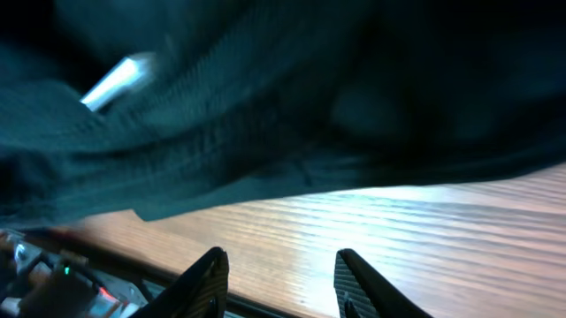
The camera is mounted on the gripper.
Question: you're the gripper. is the black cloth at [313, 96] less than 13 cm from your fingertips?
A: Yes
B: No
Answer: A

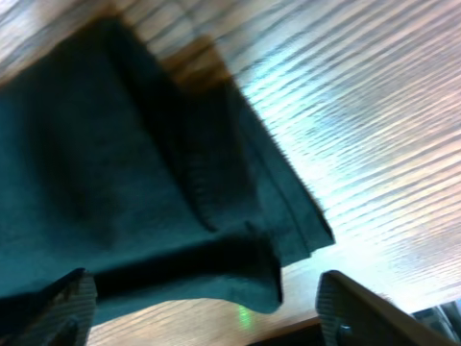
Question: you're the gripper. is the black cloth at [105, 173] less than 3.4 cm from your fingertips?
A: No
B: Yes
Answer: A

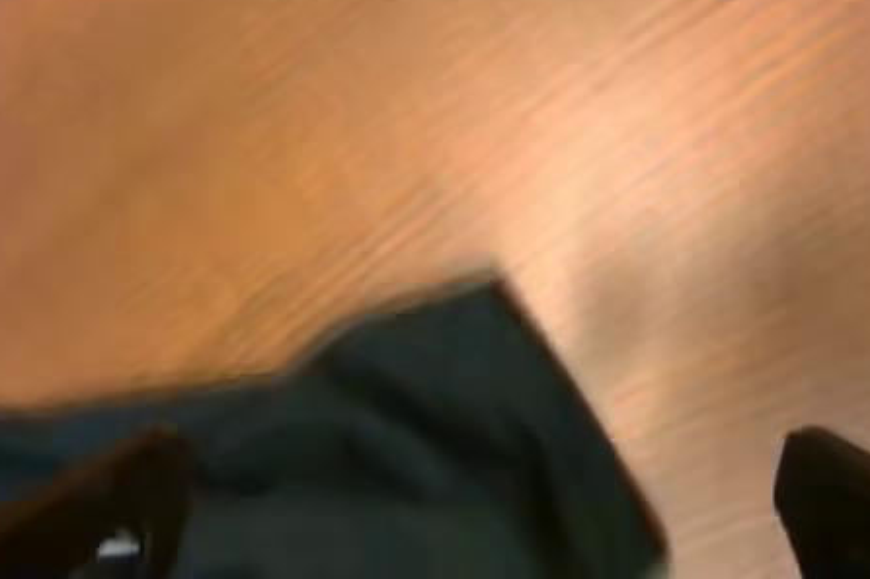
Question: you're the gripper. is the black cloth at [414, 461] less than 10 cm from your fingertips?
A: No
B: Yes
Answer: A

